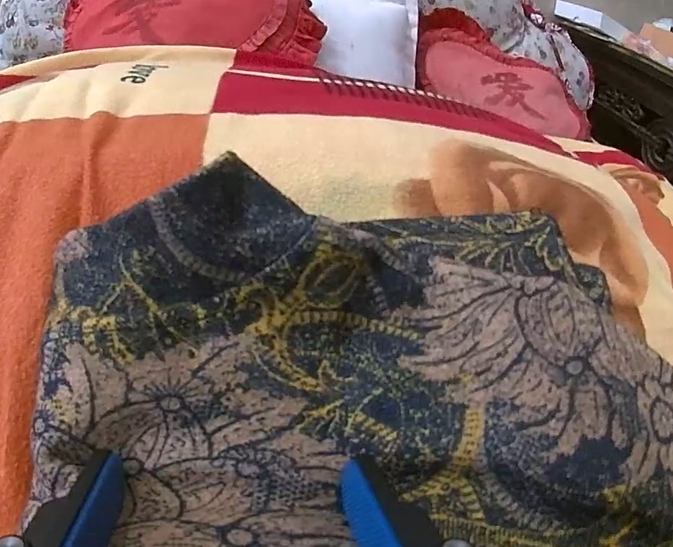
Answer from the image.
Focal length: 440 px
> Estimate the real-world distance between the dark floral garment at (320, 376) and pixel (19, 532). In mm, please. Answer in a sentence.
The distance of the dark floral garment at (320, 376) from pixel (19, 532) is about 98 millimetres.
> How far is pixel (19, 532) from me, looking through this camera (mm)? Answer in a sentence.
Pixel (19, 532) sits 79 millimetres from the camera.
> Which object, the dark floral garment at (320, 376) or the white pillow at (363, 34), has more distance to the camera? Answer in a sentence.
Of the pair the dark floral garment at (320, 376) and the white pillow at (363, 34), the one farther out is the white pillow.
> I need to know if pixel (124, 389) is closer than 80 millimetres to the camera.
no
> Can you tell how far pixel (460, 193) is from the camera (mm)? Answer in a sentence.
In camera coordinates, pixel (460, 193) has a depth of 201 millimetres.
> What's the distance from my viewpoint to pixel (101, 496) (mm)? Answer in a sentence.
Pixel (101, 496) sits 81 millimetres from the camera.
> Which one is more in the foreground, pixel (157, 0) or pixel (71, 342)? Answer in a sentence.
Looking at pixel (157, 0) and pixel (71, 342), what sits nearer the lens is pixel (71, 342).
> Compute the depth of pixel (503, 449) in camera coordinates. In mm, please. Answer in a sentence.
From the lens, pixel (503, 449) is about 106 millimetres away.
